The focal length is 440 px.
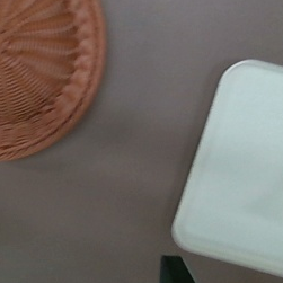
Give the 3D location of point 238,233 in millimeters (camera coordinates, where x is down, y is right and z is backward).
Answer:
(124, 127, -626)

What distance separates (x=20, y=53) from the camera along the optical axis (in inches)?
21.23

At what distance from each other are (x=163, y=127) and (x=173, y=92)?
46 mm

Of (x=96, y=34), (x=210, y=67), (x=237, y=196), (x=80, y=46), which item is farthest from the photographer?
(x=237, y=196)

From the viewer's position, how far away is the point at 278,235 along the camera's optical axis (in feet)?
2.061

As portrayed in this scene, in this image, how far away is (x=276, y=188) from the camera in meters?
0.611

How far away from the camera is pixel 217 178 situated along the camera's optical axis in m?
0.605

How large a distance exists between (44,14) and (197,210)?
0.329 meters

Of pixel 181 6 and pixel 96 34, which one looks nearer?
pixel 96 34

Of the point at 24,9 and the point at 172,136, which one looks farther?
the point at 172,136

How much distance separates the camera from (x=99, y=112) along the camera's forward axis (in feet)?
1.898

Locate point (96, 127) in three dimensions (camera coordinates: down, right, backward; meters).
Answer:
(-0.020, -0.061, -0.584)

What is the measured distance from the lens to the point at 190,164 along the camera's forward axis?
0.601m

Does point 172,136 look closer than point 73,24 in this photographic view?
No

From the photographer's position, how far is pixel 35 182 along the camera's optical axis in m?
0.603

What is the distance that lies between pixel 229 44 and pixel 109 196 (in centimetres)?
25.3

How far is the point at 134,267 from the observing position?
641 mm

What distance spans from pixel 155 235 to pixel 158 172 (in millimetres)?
93

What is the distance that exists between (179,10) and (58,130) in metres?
0.210

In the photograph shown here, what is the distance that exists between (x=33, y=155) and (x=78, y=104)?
12.4 cm

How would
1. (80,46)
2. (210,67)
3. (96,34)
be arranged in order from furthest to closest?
(210,67), (80,46), (96,34)

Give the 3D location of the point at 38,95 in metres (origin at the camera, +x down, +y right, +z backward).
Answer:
(-0.060, -0.133, -0.554)

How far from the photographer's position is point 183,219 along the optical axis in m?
0.619
